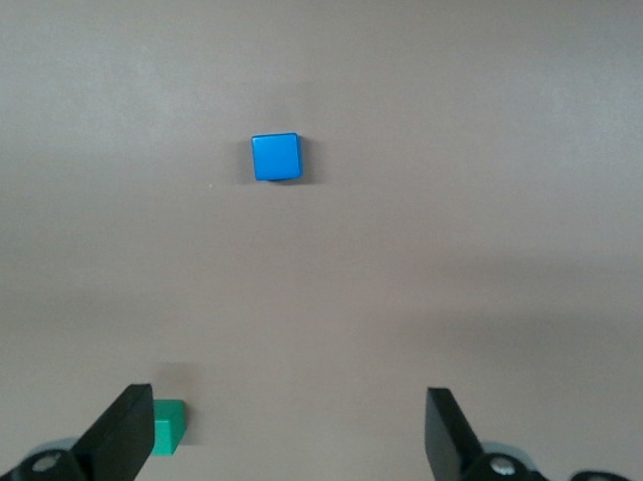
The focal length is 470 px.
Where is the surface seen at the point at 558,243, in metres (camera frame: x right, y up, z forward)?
(0.293, -0.004, 0.567)

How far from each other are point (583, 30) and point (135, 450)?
0.60m

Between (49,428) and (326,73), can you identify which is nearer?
(326,73)

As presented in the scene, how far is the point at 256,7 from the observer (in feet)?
1.72

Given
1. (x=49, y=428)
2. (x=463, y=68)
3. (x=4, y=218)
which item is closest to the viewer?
(x=463, y=68)

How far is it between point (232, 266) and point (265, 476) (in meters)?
0.30

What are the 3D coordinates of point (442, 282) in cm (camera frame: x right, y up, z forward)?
(15.2, -5.3, 58.1)

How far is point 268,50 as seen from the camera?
53.4 centimetres

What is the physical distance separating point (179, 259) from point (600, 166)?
528 mm

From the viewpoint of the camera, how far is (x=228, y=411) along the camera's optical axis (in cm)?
62.3

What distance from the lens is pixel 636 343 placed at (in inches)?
23.17

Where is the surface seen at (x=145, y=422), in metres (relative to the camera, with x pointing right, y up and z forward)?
(-0.056, -0.058, 0.148)

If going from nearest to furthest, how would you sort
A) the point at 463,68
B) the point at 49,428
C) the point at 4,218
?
the point at 463,68 → the point at 4,218 → the point at 49,428

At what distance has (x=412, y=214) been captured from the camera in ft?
1.86

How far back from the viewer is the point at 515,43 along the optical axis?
0.52 meters

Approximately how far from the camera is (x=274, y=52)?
534mm

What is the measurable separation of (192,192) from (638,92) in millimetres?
543

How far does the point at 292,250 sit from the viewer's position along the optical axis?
0.58 m

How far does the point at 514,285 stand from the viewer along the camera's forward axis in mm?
579

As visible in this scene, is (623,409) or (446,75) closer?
(446,75)

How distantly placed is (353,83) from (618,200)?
351 mm

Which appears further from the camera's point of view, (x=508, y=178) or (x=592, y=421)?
(x=592, y=421)

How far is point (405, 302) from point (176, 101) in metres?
0.37
